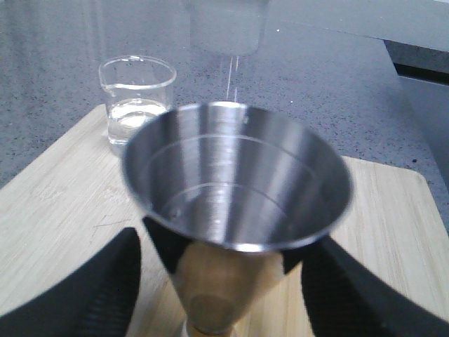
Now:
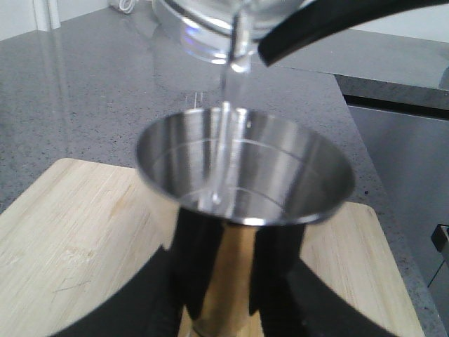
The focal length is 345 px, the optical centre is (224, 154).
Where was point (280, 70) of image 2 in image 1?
[325, 32]
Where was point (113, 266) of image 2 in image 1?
hidden
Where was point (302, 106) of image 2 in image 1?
[347, 70]
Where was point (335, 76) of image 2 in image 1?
[384, 41]
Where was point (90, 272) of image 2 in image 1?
[130, 212]
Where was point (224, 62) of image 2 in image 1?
moved
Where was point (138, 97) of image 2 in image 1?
[177, 51]
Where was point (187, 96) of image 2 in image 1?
[226, 53]
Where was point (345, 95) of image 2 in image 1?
[395, 63]
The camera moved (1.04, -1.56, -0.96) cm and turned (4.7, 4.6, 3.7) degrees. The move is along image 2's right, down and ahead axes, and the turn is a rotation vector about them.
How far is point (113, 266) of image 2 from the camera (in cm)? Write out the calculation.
In image 1: hidden, so can't triangulate
Depth ~ 21.9 cm
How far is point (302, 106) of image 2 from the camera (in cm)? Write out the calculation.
In image 1: (347, 70)
Lens distortion: small
Corrected for the turn = (347, 70) rotated by (-4.7, -4.6, -3.7) degrees = (310, 95)
Shift in y = 95 - 106 = -11 px
Pixels from centre = 95 - 154 = -59 px
Depth = (focal length * move down - pixels from centre * move ahead) / shift = (345 * (-1.56) - (-59) * (-0.96)) / (-11) = (-538.2 - 56.64) / (-11) = -594.84 / (-11) = 54.1 cm
